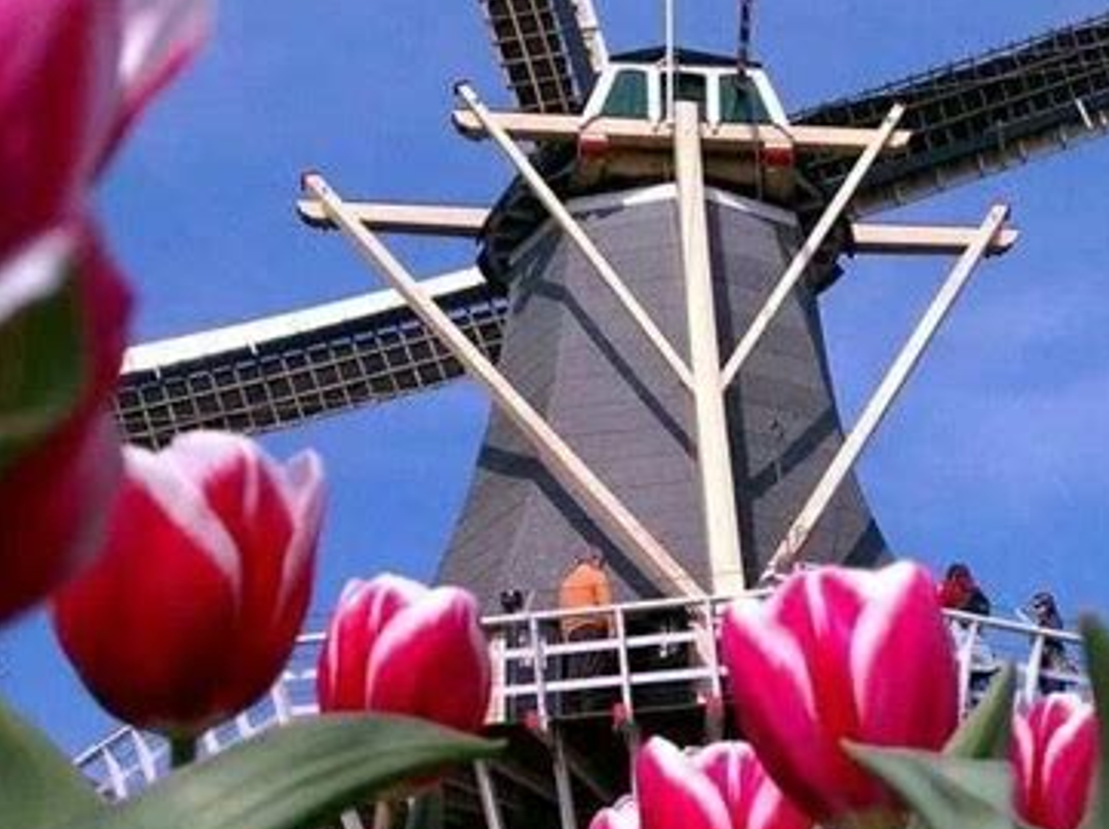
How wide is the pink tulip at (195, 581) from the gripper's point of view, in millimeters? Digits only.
46
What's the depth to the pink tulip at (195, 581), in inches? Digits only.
30.7
